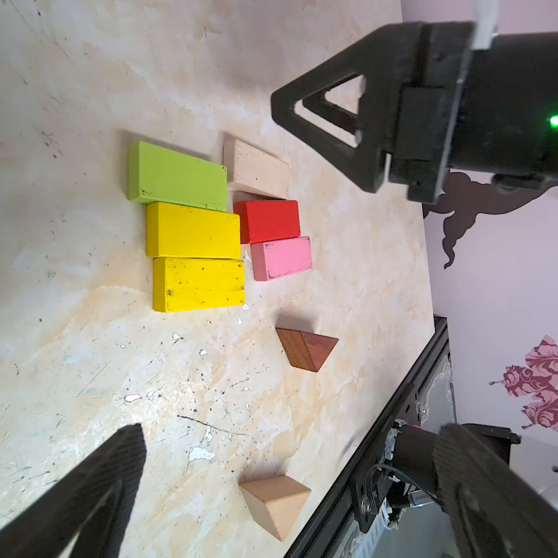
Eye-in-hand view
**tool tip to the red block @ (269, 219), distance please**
The Euclidean distance from the gripper fingertips to the red block @ (269, 219) is 17.2 centimetres.

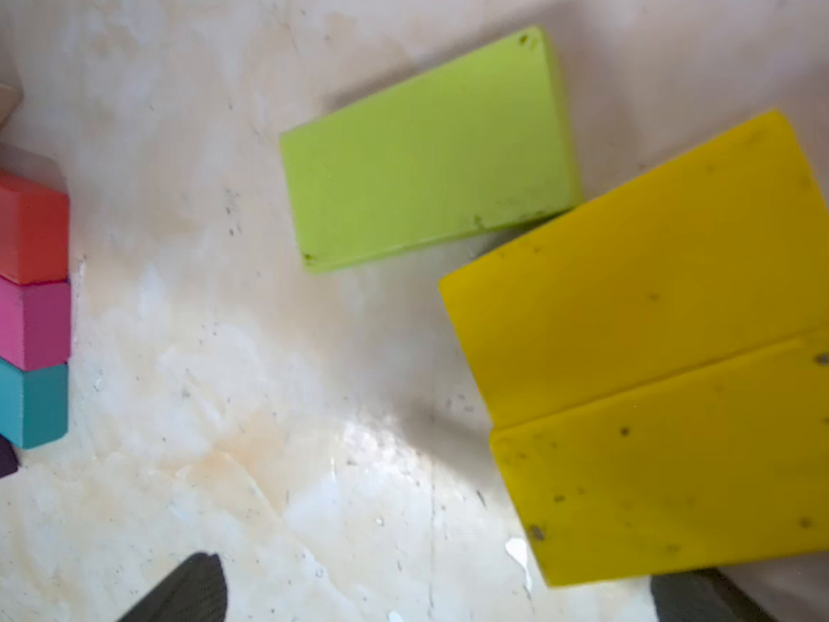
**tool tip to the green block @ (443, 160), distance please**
The Euclidean distance from the gripper fingertips to the green block @ (443, 160) is 7.6 centimetres.

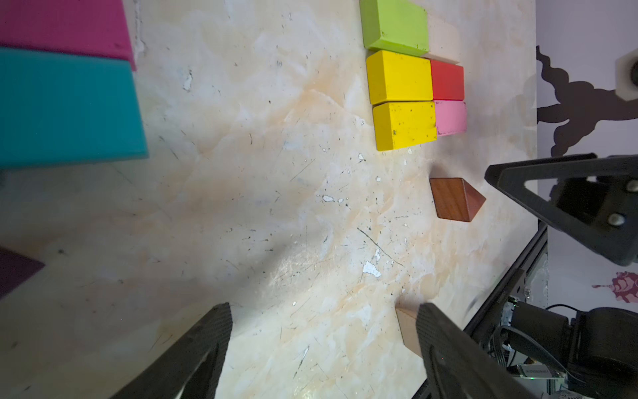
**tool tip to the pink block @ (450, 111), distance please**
The Euclidean distance from the gripper fingertips to the pink block @ (450, 111) is 19.6 centimetres.

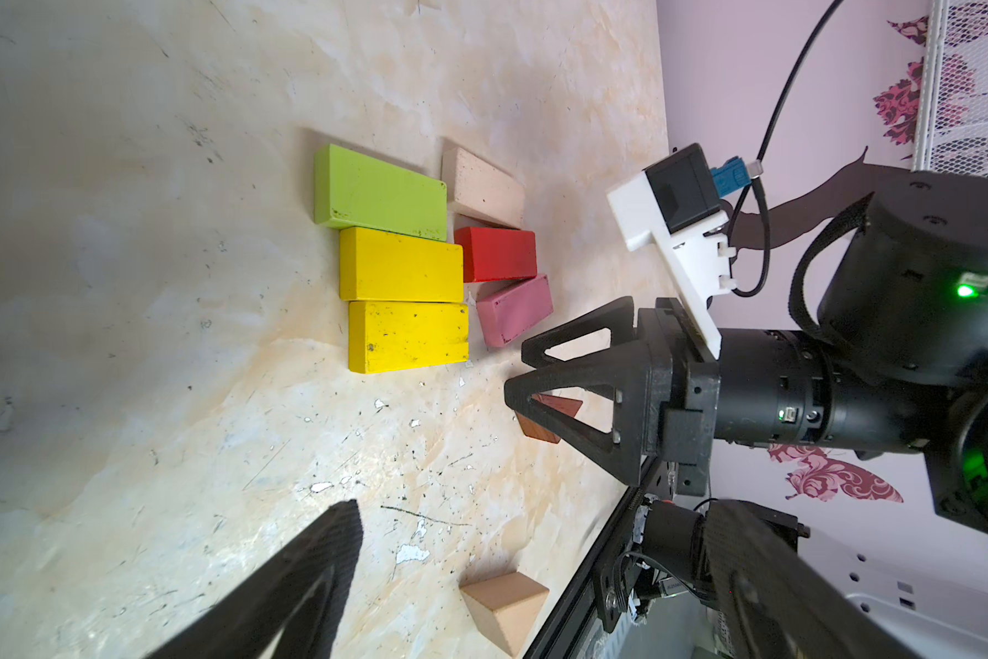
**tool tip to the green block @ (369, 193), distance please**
The Euclidean distance from the gripper fingertips to the green block @ (369, 193) is 13.9 centimetres.

